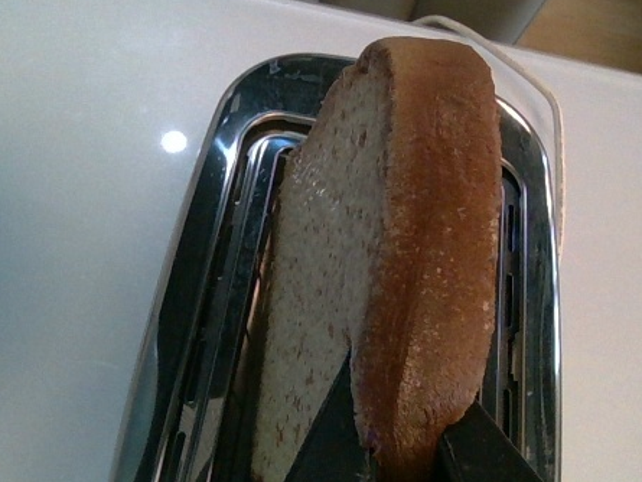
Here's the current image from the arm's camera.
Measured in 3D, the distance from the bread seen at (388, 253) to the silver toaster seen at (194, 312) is 14.1 cm.
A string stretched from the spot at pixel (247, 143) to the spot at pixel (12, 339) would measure 24.2 cm.
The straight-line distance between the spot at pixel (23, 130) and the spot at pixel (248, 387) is 33.4 cm.
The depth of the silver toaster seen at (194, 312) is 20.4 cm.
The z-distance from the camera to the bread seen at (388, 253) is 7.6 cm.
